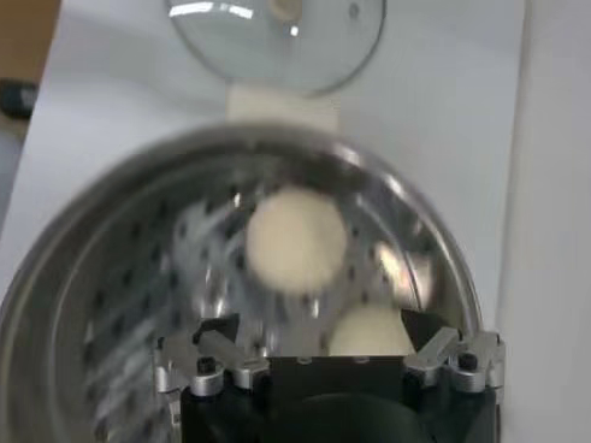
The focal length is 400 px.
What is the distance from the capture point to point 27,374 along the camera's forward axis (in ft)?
0.775

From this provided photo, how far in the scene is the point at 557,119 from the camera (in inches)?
20.15

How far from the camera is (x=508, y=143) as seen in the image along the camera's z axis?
551 mm

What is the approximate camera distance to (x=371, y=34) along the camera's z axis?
1.686 ft

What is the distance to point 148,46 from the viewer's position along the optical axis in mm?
465

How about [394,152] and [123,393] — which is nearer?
[123,393]

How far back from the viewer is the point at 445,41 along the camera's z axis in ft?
1.784

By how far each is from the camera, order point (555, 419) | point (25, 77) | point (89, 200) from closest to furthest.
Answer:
point (89, 200) → point (555, 419) → point (25, 77)

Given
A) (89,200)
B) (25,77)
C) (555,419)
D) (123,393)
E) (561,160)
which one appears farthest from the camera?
(25,77)

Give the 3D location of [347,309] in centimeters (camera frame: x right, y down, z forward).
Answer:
(4.2, 7.1, 31.7)

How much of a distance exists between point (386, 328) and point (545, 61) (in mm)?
487

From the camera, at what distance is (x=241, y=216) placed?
0.311m

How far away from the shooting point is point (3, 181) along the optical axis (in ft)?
2.814

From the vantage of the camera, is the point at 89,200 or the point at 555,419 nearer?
the point at 89,200

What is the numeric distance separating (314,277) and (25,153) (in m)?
0.351

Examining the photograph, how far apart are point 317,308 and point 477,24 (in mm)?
490

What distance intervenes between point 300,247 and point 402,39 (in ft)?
1.252

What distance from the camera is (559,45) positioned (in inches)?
20.90

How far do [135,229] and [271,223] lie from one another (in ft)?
0.330

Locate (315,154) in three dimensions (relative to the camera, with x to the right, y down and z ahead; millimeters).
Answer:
(14, -45, 269)

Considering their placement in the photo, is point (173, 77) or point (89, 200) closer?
point (89, 200)

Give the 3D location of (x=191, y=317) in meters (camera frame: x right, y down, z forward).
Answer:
(-0.077, 0.071, 0.294)

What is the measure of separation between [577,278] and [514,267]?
0.085m
